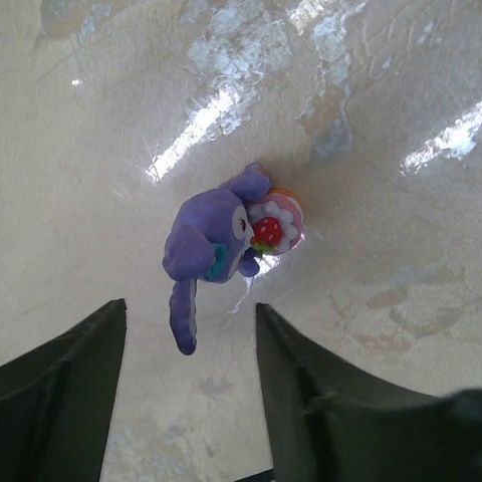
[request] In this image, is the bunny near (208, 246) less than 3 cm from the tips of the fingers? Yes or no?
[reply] no
